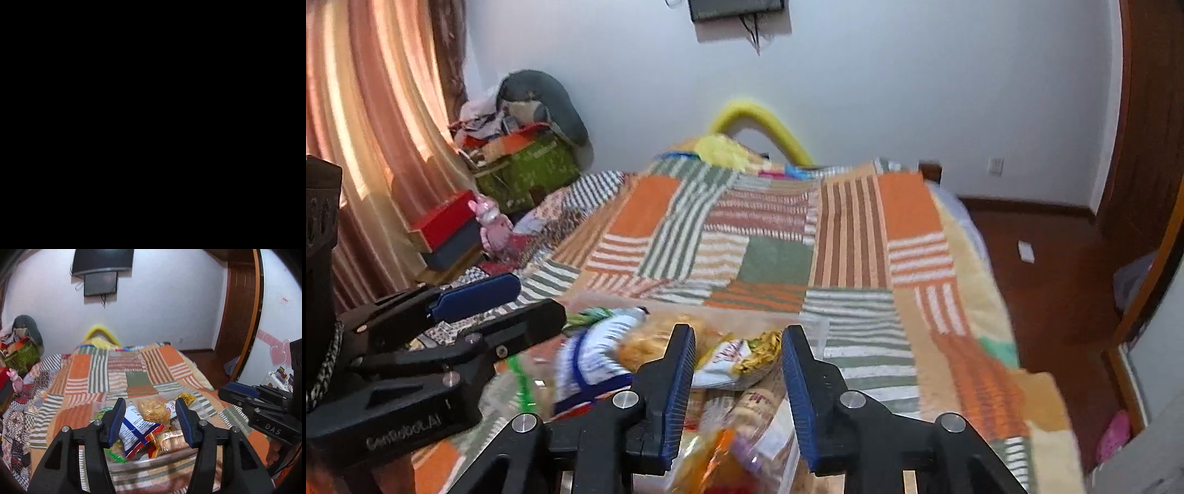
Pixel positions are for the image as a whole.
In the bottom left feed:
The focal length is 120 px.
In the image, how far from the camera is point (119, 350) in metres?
0.783

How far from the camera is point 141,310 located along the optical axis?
136.6 centimetres

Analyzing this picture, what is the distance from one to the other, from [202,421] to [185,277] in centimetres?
187.1

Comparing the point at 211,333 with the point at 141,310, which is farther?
the point at 211,333

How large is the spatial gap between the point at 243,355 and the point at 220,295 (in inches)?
55.79

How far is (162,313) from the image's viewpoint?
4.885 ft

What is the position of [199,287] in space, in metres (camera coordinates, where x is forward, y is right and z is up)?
(1.379, 0.758, 1.327)

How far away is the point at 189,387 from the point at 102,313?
131.5cm

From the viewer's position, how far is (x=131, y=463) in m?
0.142

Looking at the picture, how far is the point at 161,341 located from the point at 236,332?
135.1cm

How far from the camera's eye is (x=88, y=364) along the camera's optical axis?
569 mm

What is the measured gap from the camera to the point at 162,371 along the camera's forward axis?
607 millimetres

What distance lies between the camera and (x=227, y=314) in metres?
1.599

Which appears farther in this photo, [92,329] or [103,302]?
[92,329]

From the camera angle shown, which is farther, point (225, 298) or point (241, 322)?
point (225, 298)

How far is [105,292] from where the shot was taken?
101.8 centimetres

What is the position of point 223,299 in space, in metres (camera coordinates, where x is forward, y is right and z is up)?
(1.567, 1.362, 1.338)

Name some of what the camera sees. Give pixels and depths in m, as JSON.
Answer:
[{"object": "orange wrapped bar", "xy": [169, 441], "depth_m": 0.163}]
